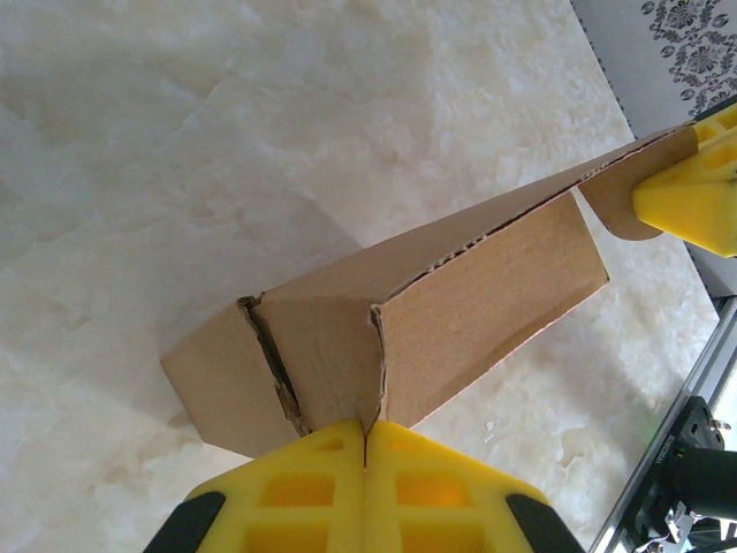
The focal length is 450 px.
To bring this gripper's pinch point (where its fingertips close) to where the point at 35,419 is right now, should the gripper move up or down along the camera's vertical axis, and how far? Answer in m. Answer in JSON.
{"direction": "down", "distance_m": 0.029}

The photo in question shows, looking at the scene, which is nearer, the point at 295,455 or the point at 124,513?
the point at 295,455

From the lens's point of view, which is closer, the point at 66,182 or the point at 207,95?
the point at 66,182

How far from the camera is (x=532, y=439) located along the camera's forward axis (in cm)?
36.5

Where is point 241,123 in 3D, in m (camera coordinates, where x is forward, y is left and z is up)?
(0.288, 0.076, 0.100)

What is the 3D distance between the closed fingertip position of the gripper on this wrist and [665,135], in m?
0.145

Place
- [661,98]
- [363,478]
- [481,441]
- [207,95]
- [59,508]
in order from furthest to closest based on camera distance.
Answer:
[661,98]
[481,441]
[207,95]
[59,508]
[363,478]

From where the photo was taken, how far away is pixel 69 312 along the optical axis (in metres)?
0.220

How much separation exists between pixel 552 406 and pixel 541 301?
0.851 feet

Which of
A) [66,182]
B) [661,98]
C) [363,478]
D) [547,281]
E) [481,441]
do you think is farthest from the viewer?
[661,98]

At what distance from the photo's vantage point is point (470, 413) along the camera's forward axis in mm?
336

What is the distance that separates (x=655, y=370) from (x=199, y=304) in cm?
47.2

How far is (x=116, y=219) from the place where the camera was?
23.9cm

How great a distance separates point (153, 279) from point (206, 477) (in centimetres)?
10.8

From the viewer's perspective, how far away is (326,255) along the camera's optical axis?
30.0cm

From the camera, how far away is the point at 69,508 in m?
0.204

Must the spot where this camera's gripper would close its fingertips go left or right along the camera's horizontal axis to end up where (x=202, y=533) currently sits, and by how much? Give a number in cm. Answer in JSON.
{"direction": "left", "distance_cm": 2.0}

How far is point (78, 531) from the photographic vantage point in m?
0.204

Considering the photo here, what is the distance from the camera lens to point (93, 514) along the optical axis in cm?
20.8

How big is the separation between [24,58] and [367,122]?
0.691 feet

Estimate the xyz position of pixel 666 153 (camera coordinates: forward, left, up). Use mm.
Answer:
(164, -112, 46)

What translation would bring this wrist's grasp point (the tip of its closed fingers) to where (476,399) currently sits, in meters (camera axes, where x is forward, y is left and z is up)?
(0.249, -0.086, -0.056)

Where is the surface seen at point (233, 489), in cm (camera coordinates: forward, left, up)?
(6.5, 1.8, -3.0)

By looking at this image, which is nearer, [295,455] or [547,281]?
[295,455]

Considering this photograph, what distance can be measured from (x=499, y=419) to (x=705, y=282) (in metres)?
0.497

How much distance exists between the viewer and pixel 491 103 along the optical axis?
0.426 meters

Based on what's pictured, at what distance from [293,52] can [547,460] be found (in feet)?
1.219
